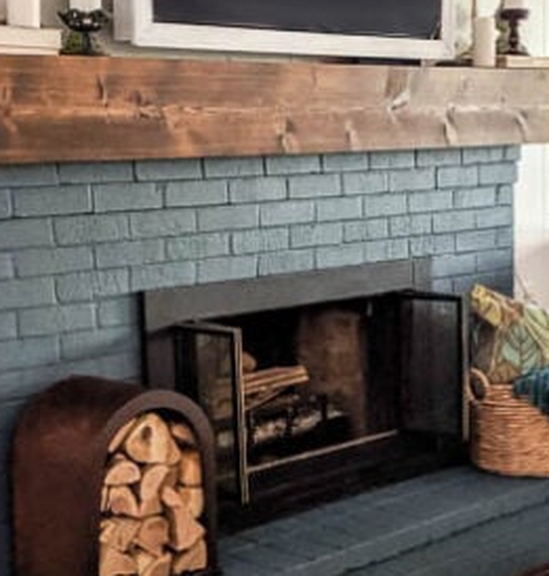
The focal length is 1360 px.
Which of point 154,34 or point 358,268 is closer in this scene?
point 154,34

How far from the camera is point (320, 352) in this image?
3.89m

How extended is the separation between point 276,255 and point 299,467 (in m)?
0.58

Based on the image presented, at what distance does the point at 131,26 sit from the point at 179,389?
2.85ft

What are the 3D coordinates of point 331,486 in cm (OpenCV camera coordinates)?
(15, 53, 360)

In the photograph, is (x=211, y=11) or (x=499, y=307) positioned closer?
(x=211, y=11)

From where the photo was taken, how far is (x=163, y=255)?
3264 millimetres

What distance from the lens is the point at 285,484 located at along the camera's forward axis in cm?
354

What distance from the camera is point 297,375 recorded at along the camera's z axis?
3770 millimetres

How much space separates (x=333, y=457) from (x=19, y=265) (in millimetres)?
1159

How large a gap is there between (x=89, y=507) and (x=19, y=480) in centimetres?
27

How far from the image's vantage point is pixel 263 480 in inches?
139

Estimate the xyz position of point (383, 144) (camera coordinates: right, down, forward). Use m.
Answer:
(0.29, -0.39, 3.64)

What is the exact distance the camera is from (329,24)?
3.54 metres

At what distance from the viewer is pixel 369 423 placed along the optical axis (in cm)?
394

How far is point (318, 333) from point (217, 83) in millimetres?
947

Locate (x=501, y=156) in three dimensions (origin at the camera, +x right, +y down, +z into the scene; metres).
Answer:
(0.71, -0.41, 4.20)

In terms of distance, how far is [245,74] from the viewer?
3265 millimetres

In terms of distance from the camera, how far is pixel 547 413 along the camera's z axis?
3.75 m

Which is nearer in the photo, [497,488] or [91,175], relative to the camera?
[91,175]

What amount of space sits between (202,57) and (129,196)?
1.45 feet
